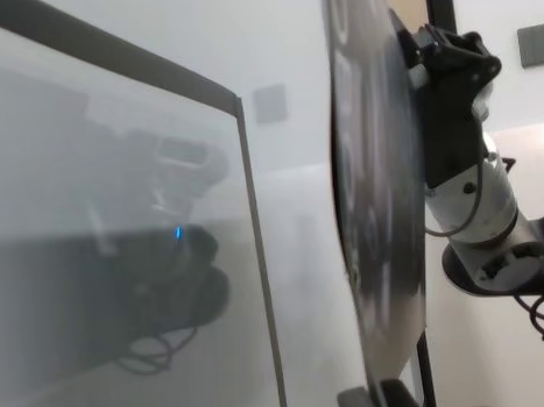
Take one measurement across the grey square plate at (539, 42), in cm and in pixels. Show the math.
Actual size ≈ 9.2 cm
Edges: (537, 24), (543, 64)
Size in pixels = √((543 − 537)² + (64 − 24)²) = 40 px
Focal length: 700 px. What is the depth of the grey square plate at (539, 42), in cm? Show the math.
Distance = focal length × actual size / size in pixels = 700 × 9.2 / 40 = 161.0 cm
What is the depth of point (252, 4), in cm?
51.3
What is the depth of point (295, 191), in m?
0.563
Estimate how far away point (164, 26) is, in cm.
34.8
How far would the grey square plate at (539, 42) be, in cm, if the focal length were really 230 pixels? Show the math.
Distance = focal length × actual size / size in pixels = 230 × 9.2 / 40 = 52.9 cm
